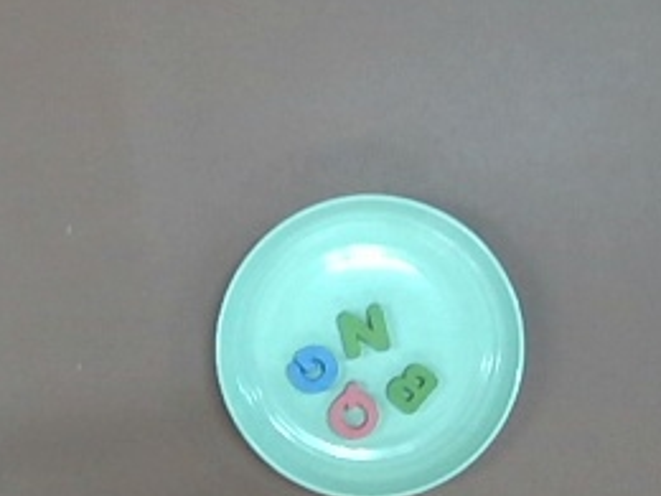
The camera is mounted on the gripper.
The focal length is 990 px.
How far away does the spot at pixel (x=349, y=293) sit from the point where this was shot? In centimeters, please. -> That's 65.7 cm.
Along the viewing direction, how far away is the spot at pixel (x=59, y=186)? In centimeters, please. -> Roughly 66.0 cm.
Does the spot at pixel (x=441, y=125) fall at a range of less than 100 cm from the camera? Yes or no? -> yes
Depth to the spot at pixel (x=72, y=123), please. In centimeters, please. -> Somewhere near 65.9 cm.
